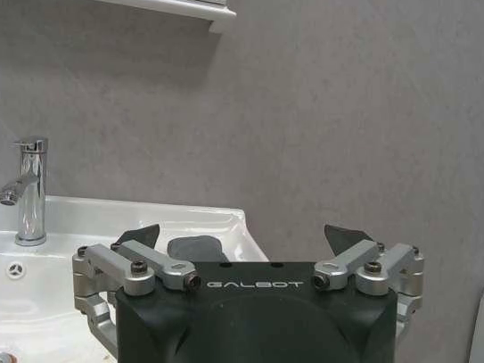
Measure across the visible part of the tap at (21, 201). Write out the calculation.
True size ~ 19.2 cm
Endpoints: (21, 244), (23, 138)
Size in the image = sqrt((23 - 21)**2 + (244 - 138)**2) = 106 px
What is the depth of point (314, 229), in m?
0.815
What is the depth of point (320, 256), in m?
0.826
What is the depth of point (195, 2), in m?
0.601
